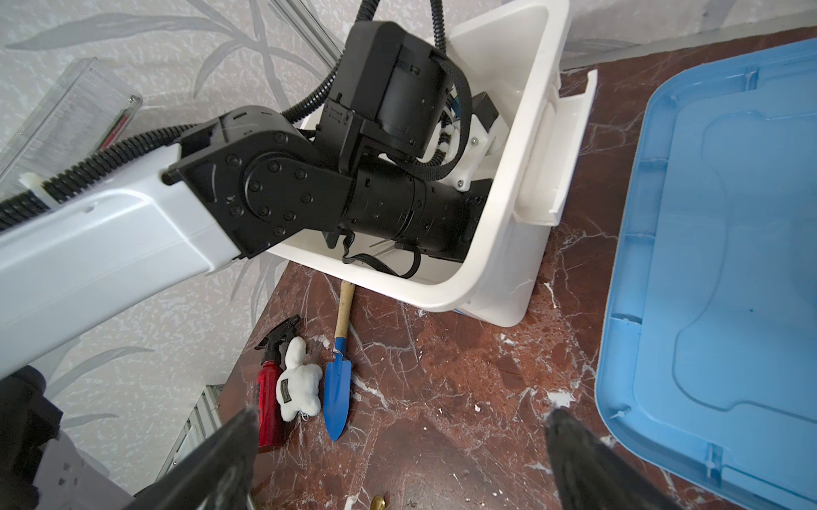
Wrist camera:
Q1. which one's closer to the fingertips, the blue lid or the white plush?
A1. the blue lid

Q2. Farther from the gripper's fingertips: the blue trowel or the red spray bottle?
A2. the red spray bottle

